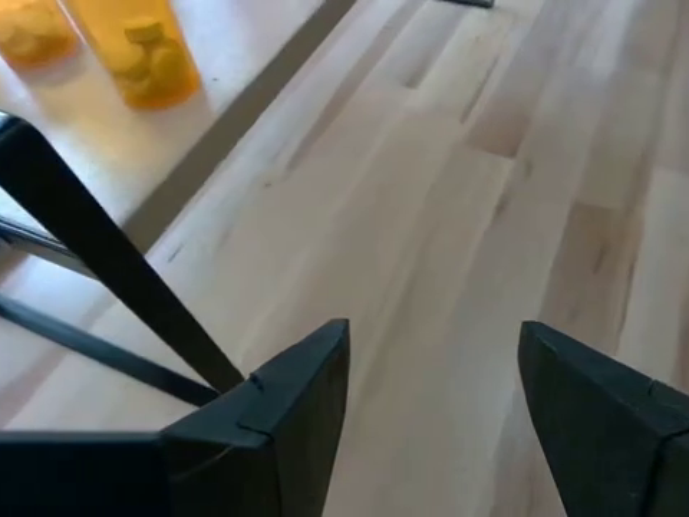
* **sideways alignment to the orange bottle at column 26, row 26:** Left 12 centimeters
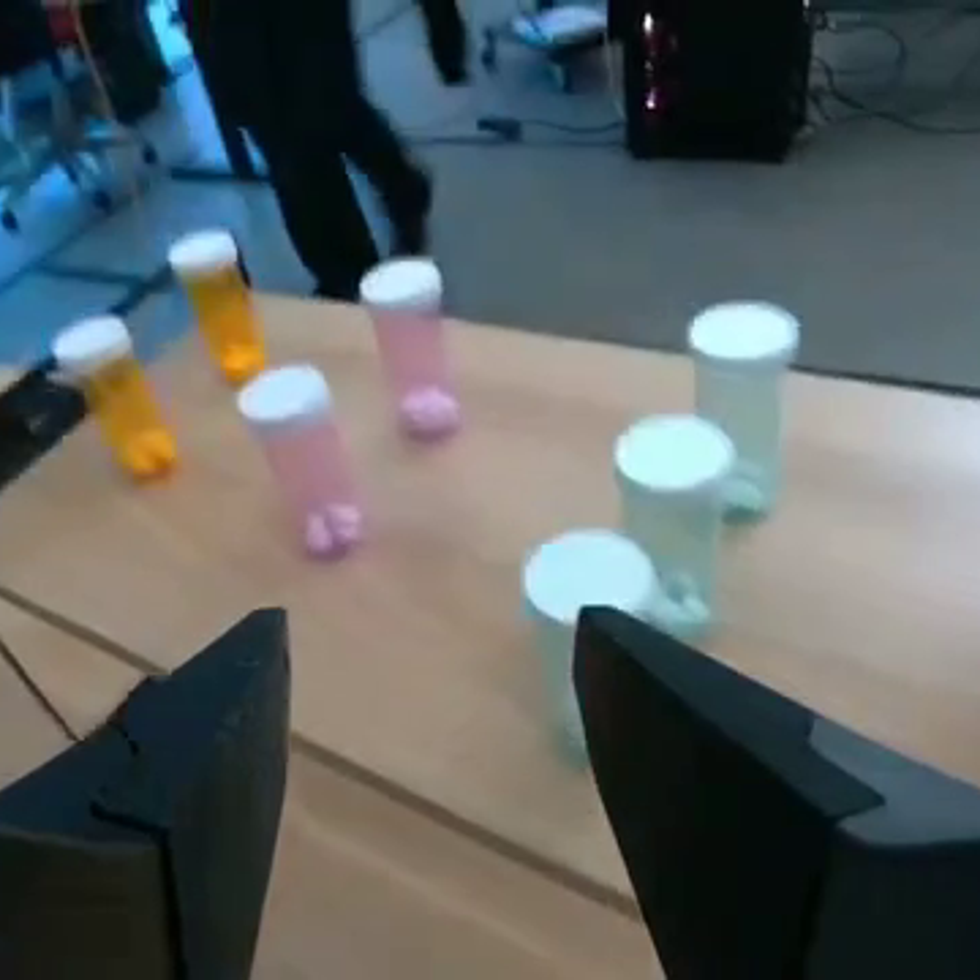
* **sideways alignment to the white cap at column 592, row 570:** Right 4 centimeters
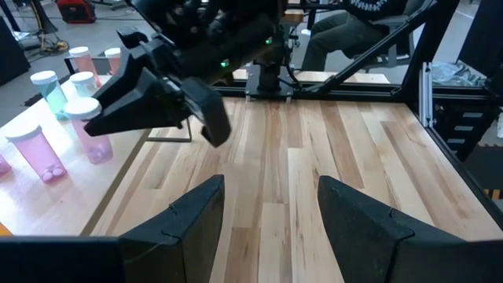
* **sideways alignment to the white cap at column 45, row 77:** Left 28 centimeters
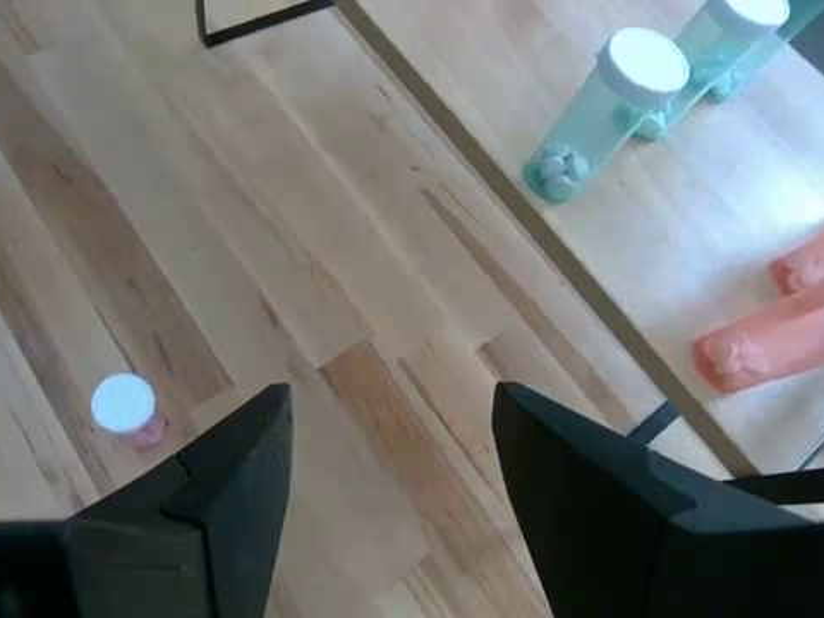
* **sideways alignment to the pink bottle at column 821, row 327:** Right 12 centimeters
